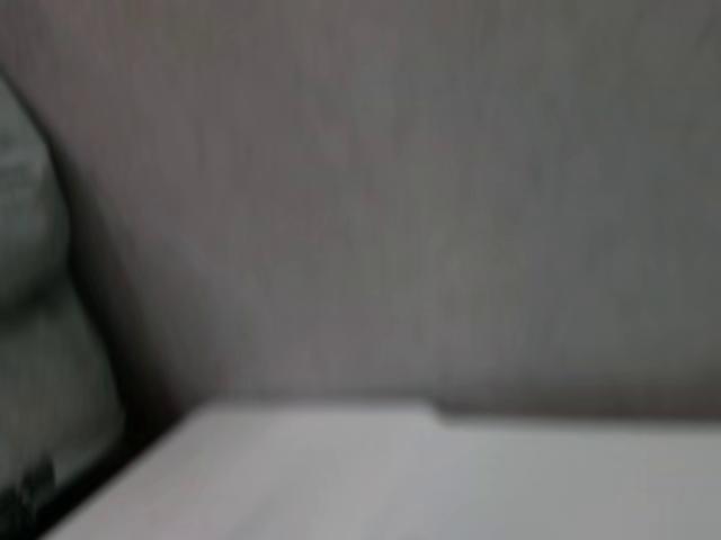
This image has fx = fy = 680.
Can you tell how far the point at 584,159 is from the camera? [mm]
It's 463mm away.
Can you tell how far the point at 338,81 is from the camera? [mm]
It's 544mm away.
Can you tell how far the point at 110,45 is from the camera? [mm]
It's 680mm away.
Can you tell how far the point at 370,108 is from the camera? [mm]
It's 539mm away.
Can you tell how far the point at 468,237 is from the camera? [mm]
It's 541mm away.
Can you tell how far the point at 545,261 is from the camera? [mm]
It's 512mm away.
